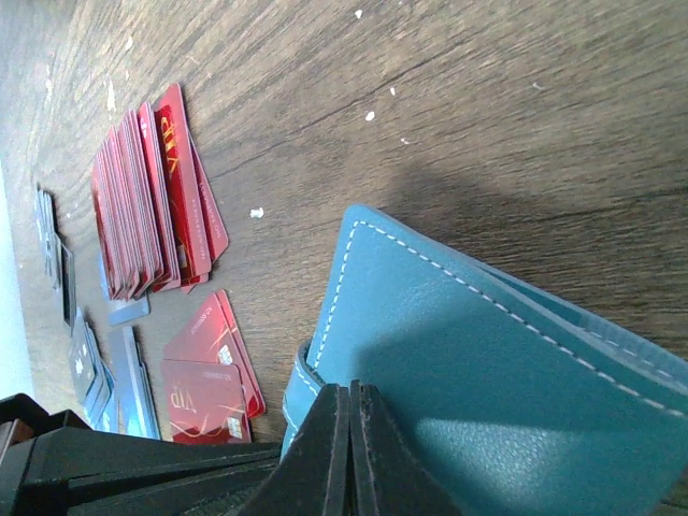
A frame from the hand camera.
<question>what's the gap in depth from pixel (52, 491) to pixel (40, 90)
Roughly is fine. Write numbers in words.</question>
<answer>Two hundred sixty-four millimetres</answer>
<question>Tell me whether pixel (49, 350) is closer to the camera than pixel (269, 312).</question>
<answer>No</answer>
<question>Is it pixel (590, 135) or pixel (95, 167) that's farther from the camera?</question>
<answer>Pixel (95, 167)</answer>
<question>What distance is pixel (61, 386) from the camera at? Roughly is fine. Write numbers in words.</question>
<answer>Four hundred fifty-five millimetres</answer>
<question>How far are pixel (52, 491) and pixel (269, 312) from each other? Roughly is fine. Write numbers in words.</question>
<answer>Eighty-four millimetres</answer>
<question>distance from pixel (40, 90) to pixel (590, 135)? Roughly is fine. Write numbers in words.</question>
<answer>Four hundred seventy-two millimetres</answer>
